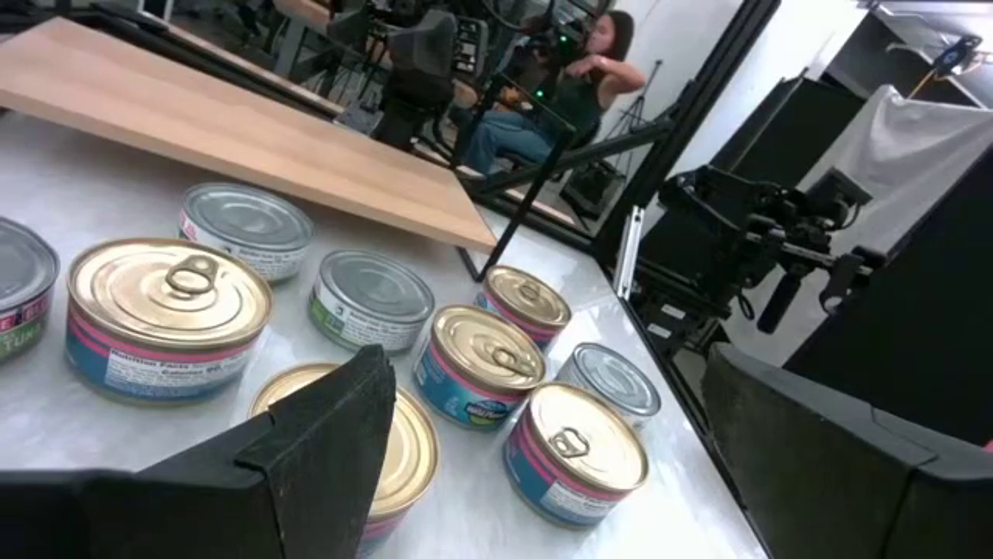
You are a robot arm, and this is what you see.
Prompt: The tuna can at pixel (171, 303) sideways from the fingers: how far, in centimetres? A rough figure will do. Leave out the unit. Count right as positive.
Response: -16

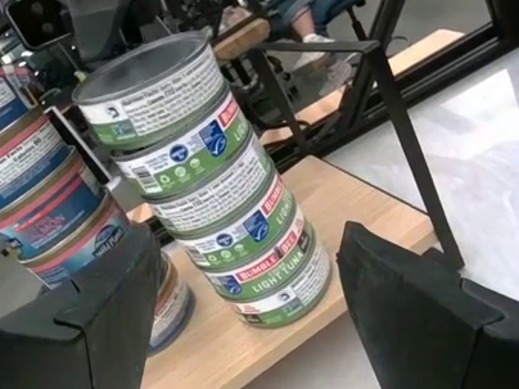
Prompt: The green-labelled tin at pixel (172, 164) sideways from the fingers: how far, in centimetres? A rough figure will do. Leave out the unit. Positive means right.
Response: -3

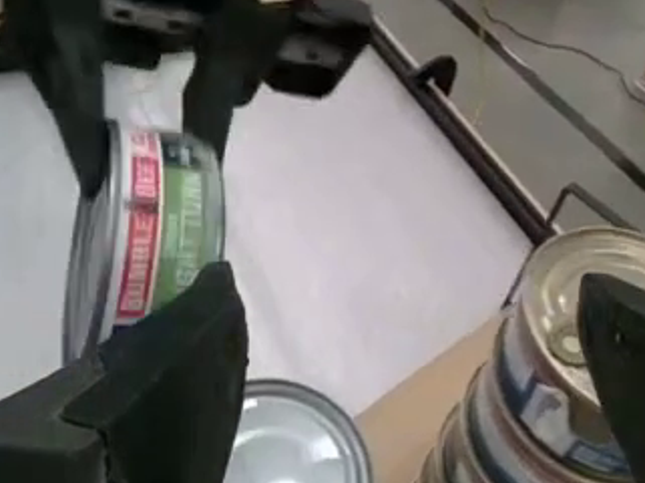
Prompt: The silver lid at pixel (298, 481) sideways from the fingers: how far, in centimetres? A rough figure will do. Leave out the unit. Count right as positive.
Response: -4

